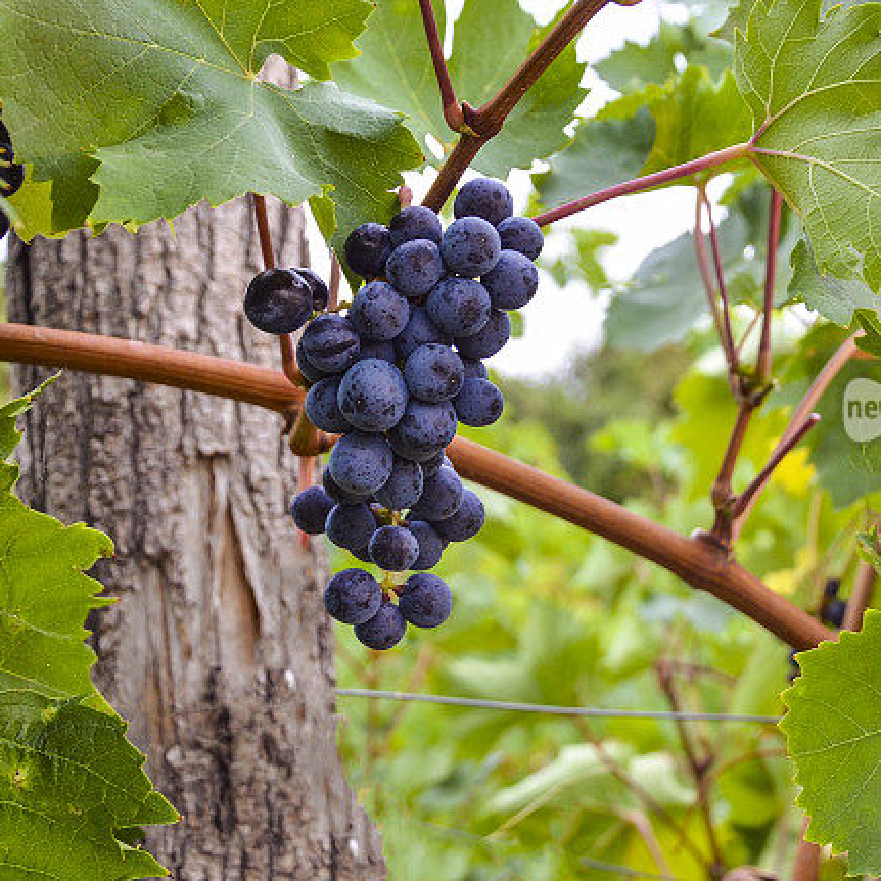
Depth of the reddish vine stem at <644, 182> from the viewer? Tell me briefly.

Somewhere near 42.9 cm.

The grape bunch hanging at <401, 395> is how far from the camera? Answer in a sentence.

Its depth is about 38.9 cm.

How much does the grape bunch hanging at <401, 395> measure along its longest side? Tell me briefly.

Roughly 11.8 cm.

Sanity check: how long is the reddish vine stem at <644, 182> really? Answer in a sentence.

I'd put the reddish vine stem at <644, 182> at 6.1 cm.

